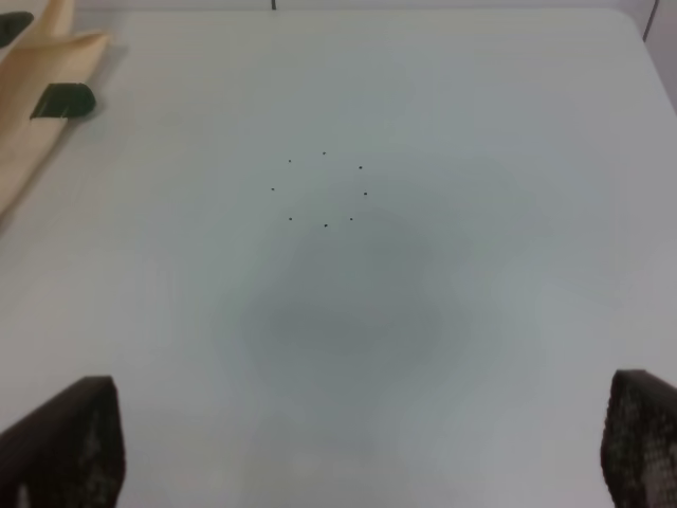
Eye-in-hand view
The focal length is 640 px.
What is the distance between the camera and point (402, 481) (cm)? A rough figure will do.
36cm from the camera.
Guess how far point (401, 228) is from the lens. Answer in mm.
497mm, roughly.
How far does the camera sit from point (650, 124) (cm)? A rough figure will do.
Roughly 58cm from the viewpoint.
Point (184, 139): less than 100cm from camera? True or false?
true
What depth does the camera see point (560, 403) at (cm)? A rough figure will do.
39cm or so.
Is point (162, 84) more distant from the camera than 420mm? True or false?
true
